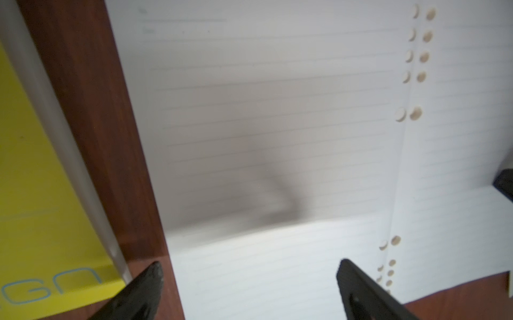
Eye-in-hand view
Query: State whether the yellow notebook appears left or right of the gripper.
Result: For the yellow notebook, it's left.
